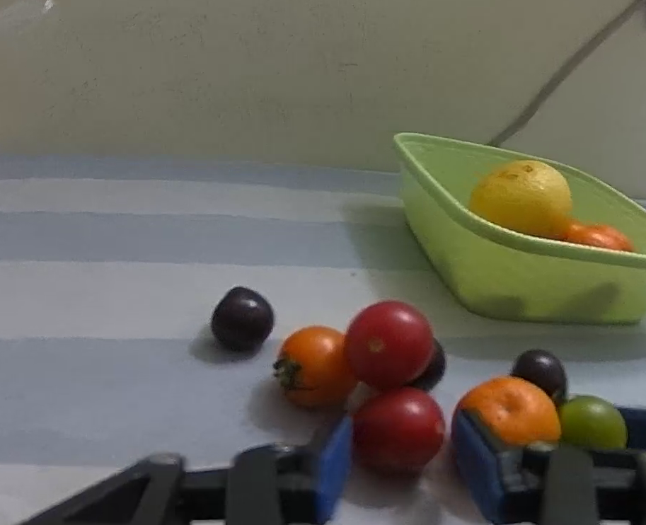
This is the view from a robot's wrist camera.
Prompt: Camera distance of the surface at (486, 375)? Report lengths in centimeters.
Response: 21.6 cm.

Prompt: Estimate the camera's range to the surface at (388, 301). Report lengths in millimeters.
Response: 171 mm.

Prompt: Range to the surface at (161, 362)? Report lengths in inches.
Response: 7.6 in.

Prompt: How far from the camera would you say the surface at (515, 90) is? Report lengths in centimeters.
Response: 45.6 cm.

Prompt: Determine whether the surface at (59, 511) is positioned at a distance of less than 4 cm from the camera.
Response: No.

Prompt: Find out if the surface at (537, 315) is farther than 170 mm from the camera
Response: Yes.

